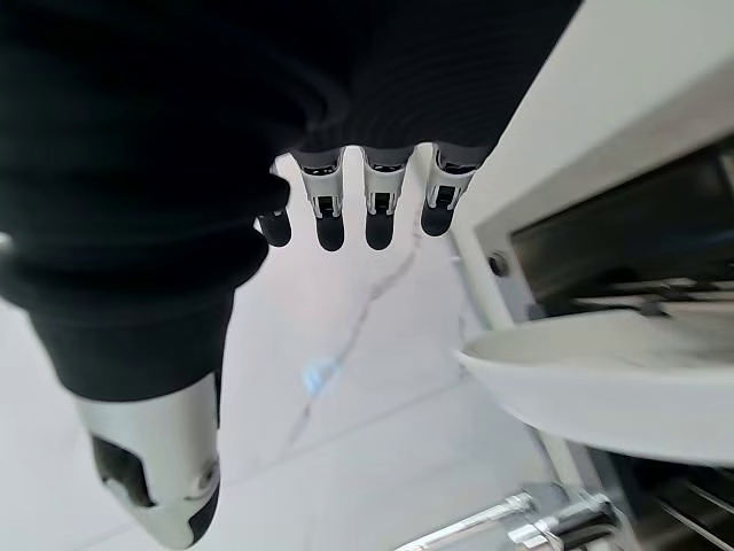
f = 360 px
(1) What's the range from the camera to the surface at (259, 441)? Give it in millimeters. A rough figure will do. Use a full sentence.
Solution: From the viewpoint of this photo, the surface at (259, 441) is 523 mm away.
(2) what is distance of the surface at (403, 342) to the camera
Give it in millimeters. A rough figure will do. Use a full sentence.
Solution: From the viewpoint of this photo, the surface at (403, 342) is 557 mm away.
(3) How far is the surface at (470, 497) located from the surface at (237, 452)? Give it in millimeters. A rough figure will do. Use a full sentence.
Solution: As the crow flies, the surface at (470, 497) to the surface at (237, 452) is 343 mm.
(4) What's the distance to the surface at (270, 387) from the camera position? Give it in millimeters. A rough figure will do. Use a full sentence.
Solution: The distance from the camera to the surface at (270, 387) is 534 mm.
